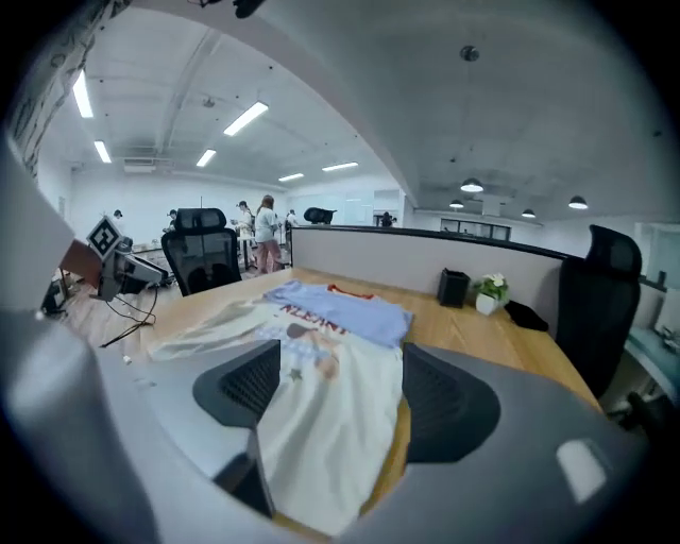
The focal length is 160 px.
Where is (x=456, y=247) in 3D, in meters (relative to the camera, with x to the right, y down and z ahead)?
(0.447, -0.070, 0.533)

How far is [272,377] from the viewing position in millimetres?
75

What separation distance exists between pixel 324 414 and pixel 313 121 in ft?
14.891

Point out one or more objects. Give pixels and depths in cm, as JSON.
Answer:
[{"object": "shirt", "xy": [320, 394], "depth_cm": 20.3}]

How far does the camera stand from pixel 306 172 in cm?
574.1

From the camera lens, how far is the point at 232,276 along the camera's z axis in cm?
100.7

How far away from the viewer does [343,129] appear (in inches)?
128.62

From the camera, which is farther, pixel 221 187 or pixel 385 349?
pixel 221 187

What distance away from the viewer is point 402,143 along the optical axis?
2.349 meters

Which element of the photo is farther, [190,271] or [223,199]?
[223,199]

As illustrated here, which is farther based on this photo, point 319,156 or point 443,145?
point 319,156

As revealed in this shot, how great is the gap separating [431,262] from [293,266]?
2.543 ft

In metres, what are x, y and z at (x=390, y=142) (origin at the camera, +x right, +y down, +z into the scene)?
(0.727, -1.750, 1.905)

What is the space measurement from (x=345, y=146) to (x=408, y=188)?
223.1cm

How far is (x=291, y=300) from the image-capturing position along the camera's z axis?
1.698ft

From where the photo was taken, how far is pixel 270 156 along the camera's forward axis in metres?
4.541

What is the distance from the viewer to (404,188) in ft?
12.571

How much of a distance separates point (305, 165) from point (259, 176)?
6.307 ft
